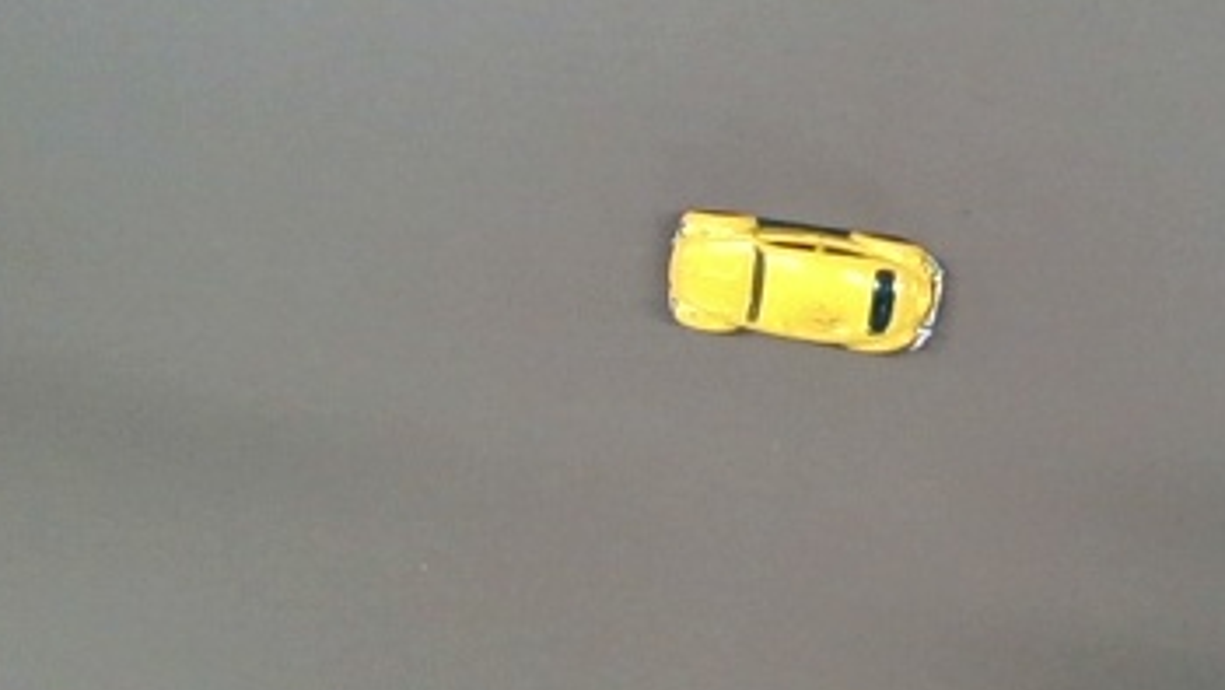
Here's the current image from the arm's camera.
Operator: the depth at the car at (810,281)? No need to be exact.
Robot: 52 centimeters
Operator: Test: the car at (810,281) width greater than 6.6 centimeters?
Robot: No
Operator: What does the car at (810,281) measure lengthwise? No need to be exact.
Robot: 11 centimeters
